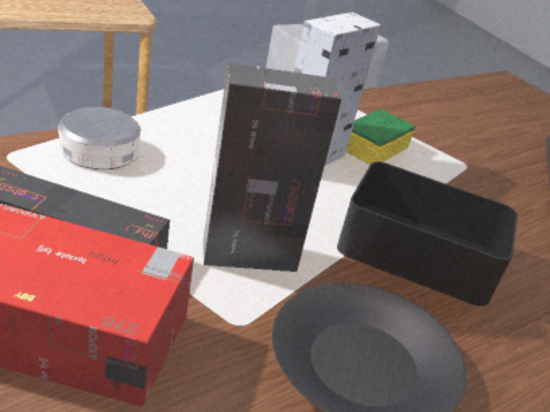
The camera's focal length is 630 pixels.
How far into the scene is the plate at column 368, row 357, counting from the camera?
518 millimetres.
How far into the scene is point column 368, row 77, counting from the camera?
2053 millimetres.
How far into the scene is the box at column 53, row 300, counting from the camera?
425 millimetres.
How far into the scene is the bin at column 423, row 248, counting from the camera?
598 millimetres.
